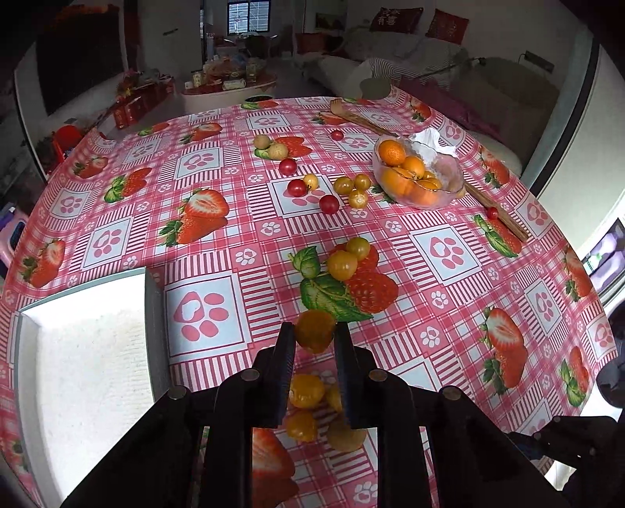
> Between the surface at (387, 353) and the surface at (374, 456), how far is it, in inches?
roughly 3.2 inches
> Tell me: the surface at (387, 353) or the surface at (320, 70), which is nearer the camera?
the surface at (387, 353)
> i need the depth for the surface at (374, 456)
I need it in inches.
roughly 5.0 inches
> How far from the surface at (320, 70) is the surface at (309, 64), in inches?
roughly 22.3 inches
